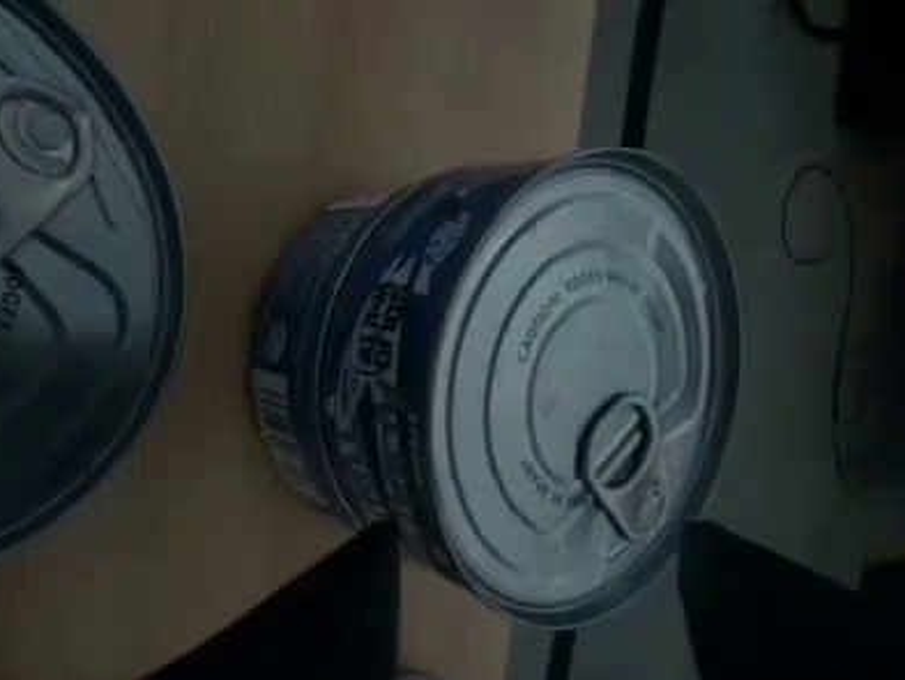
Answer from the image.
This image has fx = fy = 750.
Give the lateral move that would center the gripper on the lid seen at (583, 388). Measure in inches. About 0.4 inches to the right, I think.
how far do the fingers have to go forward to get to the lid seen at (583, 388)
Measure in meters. That'd be 0.032 meters.
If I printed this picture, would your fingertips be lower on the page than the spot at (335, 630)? No.
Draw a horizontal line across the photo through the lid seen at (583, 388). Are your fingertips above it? No.
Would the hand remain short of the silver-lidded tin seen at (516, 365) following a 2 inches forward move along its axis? no
